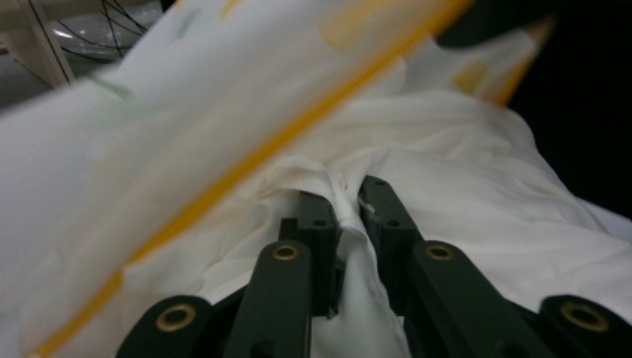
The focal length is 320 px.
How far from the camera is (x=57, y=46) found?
1300mm

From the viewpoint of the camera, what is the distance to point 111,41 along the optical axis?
174.4cm

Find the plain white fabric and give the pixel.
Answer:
[351, 217]
